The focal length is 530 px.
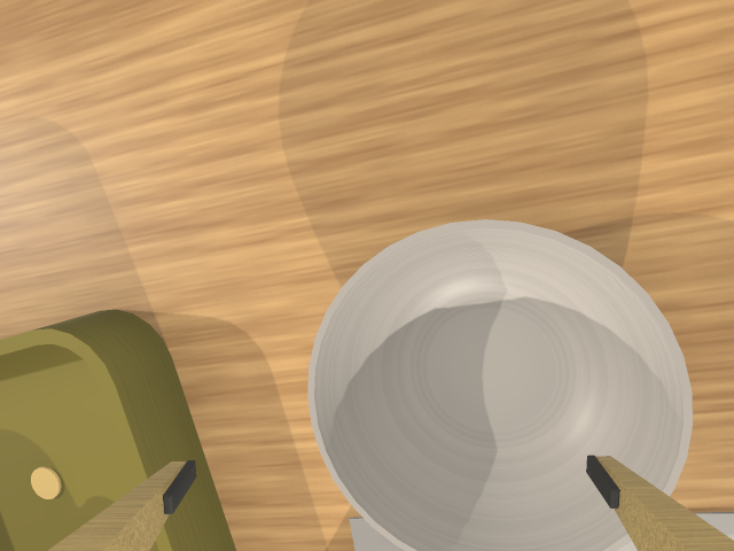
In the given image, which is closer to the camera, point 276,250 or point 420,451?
point 420,451

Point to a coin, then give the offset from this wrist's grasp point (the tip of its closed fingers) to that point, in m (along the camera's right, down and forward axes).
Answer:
(46, 482), offset (-0.203, 0.082, 0.208)

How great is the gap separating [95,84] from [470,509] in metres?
0.286

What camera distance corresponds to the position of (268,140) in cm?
26.6

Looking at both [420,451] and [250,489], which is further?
[250,489]

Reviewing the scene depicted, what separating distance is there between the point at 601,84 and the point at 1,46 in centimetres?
31.4

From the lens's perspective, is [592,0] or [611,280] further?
[592,0]

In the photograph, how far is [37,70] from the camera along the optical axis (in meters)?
0.297

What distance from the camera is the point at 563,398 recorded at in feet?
0.788

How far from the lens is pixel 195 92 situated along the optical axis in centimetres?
27.3

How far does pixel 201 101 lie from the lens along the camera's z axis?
0.273 m

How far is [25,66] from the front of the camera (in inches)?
11.76

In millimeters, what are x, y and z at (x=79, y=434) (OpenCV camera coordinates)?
(-171, 95, 326)

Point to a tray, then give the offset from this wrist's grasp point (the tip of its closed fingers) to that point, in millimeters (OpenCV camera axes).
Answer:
[55, 427], offset (-194, 46, 202)

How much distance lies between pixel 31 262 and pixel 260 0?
200mm

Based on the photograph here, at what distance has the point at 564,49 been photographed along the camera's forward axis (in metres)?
0.222

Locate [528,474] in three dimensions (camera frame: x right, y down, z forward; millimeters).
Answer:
(75, 92, 242)

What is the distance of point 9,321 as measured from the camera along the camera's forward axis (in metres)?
0.331

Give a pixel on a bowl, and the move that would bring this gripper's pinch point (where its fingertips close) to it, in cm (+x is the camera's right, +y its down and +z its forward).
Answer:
[494,389], offset (5.5, 0.8, 12.2)

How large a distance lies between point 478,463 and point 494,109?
165 millimetres
